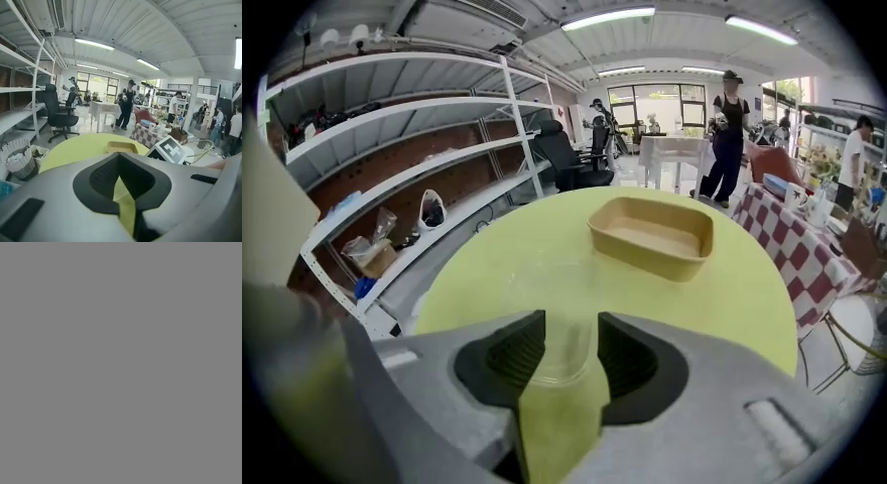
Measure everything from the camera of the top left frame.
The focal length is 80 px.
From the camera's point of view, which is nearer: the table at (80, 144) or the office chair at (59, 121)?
the table
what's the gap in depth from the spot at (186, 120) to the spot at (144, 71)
~4.3 ft
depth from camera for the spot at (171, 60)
~8.3 ft
